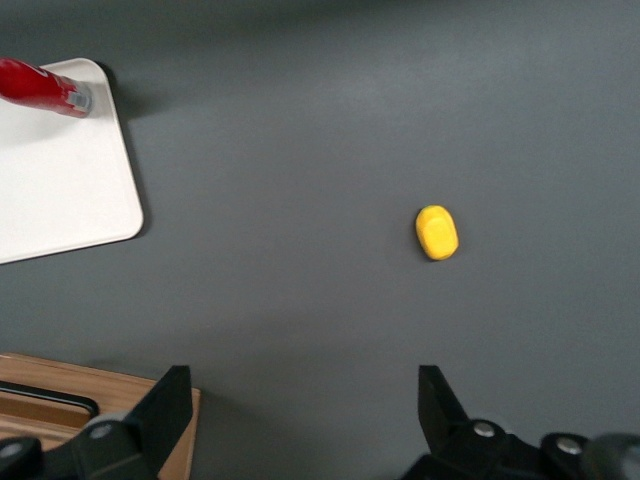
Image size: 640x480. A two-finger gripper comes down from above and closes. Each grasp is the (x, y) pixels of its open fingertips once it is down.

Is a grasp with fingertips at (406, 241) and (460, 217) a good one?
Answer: Yes

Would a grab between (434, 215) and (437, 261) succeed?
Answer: No

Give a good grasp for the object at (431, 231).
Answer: [[410, 238], [457, 224]]

